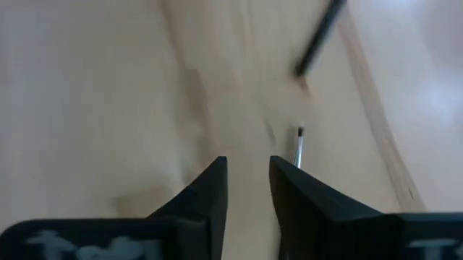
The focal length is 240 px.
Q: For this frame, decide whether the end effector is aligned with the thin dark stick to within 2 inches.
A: No
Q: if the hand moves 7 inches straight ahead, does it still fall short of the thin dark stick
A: No
